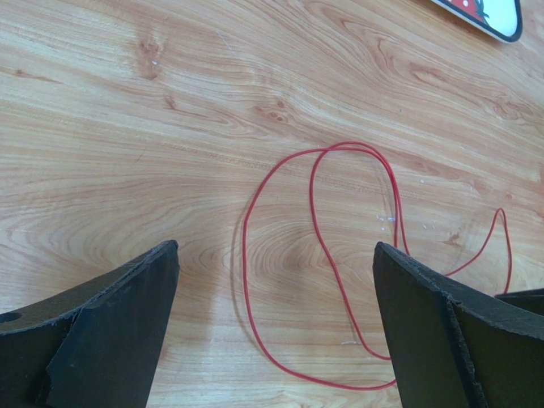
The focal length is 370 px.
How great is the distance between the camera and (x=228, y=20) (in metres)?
0.256

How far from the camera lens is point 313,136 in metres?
0.271

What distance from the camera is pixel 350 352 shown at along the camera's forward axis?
0.250 m

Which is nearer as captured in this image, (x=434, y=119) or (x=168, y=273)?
(x=168, y=273)

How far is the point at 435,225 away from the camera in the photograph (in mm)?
315

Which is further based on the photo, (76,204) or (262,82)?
(262,82)

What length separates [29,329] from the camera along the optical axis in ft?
0.208

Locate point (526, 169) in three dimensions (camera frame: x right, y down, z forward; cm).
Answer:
(28.5, -3.9, 40.5)

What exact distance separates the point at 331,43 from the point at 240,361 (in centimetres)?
24.7

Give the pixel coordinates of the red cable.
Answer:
(313,204)

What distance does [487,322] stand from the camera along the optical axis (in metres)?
0.071

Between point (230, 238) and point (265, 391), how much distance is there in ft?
0.306

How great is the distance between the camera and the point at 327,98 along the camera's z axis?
0.285 meters

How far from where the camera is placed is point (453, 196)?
1.098ft

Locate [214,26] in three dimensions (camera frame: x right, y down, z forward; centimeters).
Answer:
(-3.9, -12.0, 25.0)

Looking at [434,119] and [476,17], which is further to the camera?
[476,17]

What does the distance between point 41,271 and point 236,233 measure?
10.4 centimetres

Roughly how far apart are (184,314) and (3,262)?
0.090m
